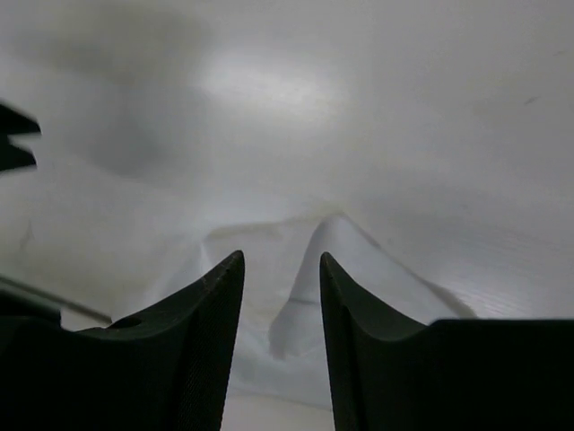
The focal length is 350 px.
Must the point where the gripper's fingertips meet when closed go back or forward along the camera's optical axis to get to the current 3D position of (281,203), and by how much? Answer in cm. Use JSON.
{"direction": "forward", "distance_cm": 18.7}

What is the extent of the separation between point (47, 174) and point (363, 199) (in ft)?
1.129

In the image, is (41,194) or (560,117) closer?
(560,117)

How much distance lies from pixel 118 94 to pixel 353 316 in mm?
349

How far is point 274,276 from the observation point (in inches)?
14.13

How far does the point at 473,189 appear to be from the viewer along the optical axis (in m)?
0.296

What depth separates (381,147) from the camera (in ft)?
0.993

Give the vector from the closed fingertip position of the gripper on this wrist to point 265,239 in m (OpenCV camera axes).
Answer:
(-0.024, 0.007, 0.201)

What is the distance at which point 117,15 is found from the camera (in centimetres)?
32.1

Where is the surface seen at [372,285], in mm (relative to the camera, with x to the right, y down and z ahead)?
(75, 70, 339)

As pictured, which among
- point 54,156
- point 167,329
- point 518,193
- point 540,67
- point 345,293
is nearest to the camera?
point 167,329

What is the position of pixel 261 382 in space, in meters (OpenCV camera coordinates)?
(-0.038, 0.191, 0.393)

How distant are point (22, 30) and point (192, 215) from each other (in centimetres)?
24.6

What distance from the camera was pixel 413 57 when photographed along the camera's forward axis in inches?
10.97

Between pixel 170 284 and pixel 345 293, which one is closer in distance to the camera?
pixel 345 293

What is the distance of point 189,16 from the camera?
307 mm

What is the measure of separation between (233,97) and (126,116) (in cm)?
11.5

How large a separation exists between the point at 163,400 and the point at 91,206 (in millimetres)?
380

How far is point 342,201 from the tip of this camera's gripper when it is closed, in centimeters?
18.3

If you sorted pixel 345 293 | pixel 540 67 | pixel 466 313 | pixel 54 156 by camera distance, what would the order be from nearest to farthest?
pixel 345 293
pixel 540 67
pixel 466 313
pixel 54 156

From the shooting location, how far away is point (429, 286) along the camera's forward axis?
1.074 ft

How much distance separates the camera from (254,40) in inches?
11.84

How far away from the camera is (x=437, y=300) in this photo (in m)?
0.329

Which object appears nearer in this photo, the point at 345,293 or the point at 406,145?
the point at 345,293

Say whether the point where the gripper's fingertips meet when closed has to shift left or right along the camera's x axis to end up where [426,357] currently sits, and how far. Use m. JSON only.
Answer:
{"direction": "right", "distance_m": 0.020}

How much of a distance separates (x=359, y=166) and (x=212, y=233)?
163mm

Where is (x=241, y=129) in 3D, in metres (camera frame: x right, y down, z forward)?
(-0.049, -0.077, 0.325)
